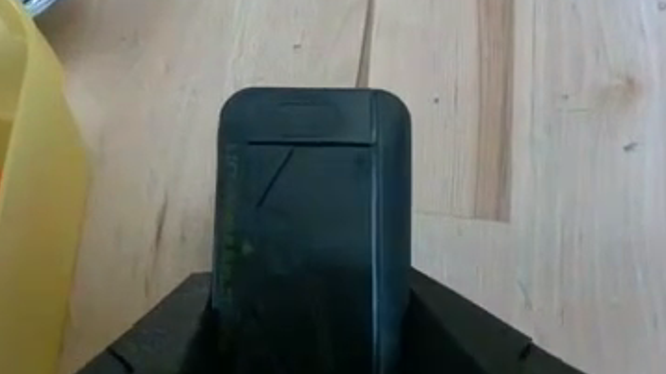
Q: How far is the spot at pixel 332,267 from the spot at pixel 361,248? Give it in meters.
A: 0.005m.
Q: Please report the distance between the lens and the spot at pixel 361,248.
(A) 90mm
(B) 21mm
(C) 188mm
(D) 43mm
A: (A)
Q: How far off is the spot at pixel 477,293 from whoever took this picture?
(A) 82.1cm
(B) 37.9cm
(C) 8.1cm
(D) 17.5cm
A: (D)
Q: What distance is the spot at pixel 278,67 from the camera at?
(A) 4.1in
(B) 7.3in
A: (B)
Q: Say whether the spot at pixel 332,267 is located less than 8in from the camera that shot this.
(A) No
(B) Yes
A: (B)
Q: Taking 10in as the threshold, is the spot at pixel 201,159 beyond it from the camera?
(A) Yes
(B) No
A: (B)
